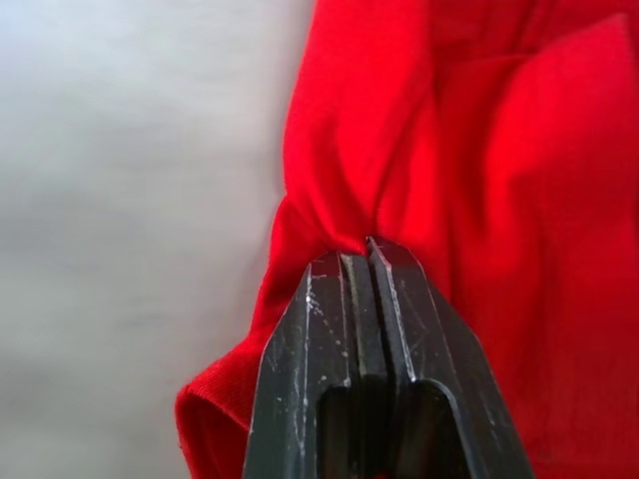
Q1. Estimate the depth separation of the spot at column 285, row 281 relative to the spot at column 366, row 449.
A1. 1.2 inches

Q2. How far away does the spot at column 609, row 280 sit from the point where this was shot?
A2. 3.6 inches

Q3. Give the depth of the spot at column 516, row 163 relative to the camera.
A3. 3.8 inches

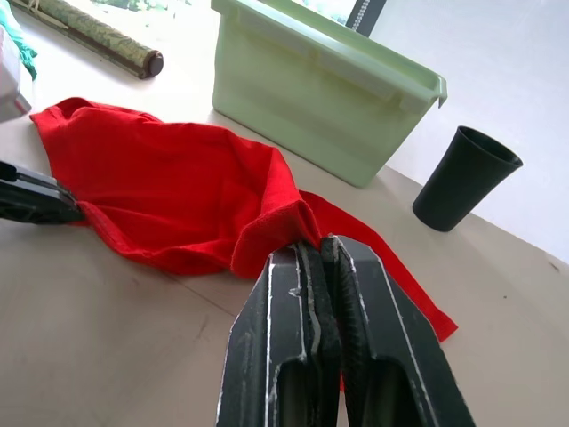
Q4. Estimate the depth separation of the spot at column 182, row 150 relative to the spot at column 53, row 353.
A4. 4.7 inches

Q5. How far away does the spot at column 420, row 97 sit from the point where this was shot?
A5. 12.9 inches

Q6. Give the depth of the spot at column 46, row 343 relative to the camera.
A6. 6.9 inches

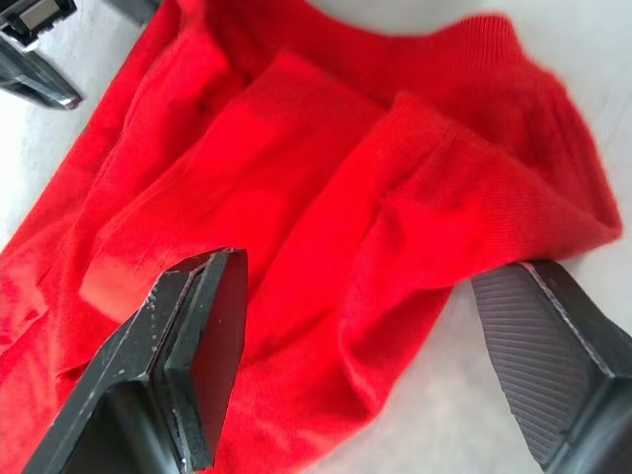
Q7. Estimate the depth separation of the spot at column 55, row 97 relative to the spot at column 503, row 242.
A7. 3.7 inches

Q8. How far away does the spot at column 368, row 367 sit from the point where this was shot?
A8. 3.7 inches

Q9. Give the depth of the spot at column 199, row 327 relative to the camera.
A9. 2.5 inches

